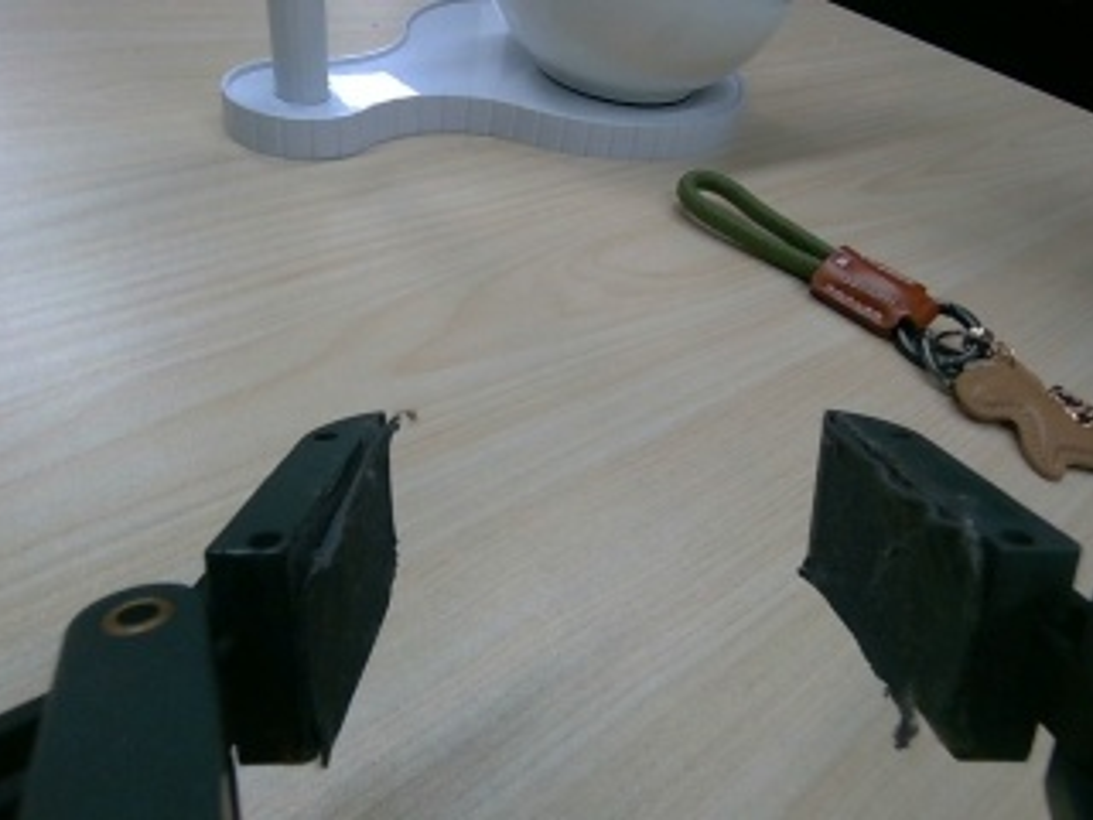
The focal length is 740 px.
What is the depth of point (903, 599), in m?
0.078
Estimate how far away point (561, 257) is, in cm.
25.0
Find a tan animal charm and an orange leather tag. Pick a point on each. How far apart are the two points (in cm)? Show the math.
Tan animal charm: at (1067, 435), depth ~ 21.6 cm
Orange leather tag: at (855, 281), depth ~ 25.0 cm
Difference in the image plane ~ 7.0 cm
Depth difference = 25.0 - 21.6 = 3.4 cm
Distance = sqrt(difference in the image plane**2 + depth difference**2) = sqrt(7.0**2 + 3.4**2) = 7.8 cm
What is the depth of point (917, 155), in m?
0.372
